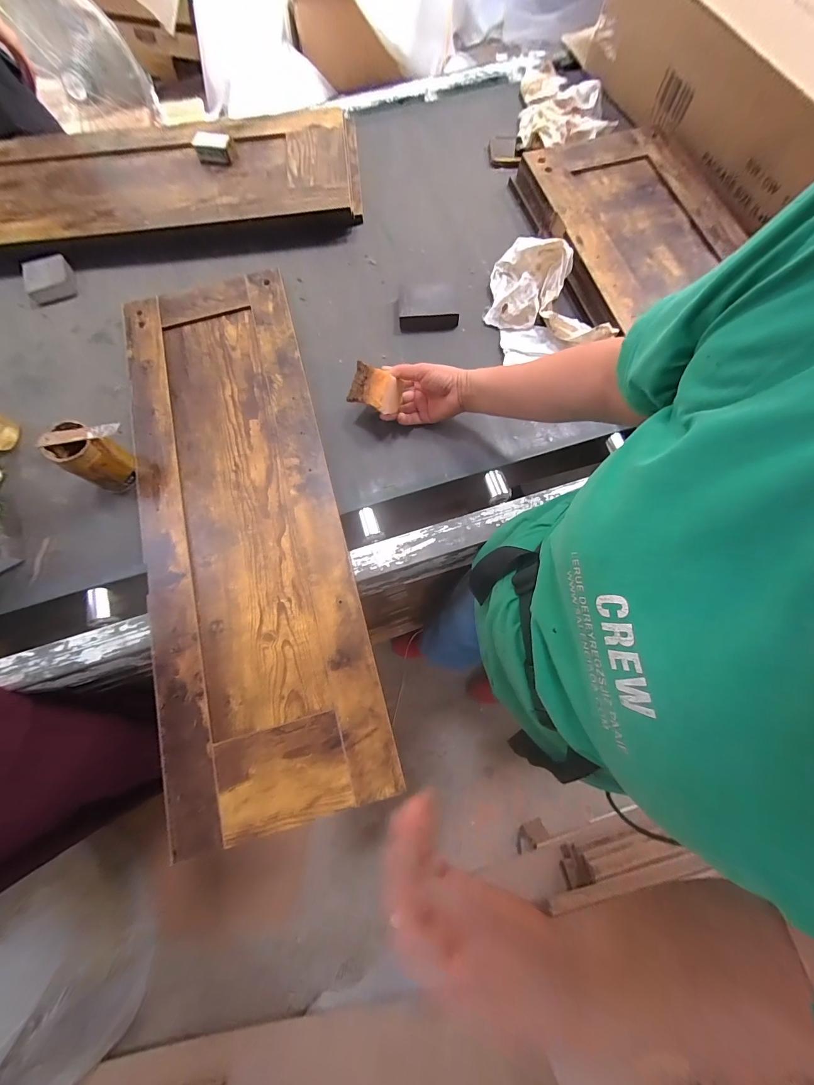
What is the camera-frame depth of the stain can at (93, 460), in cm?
49.5
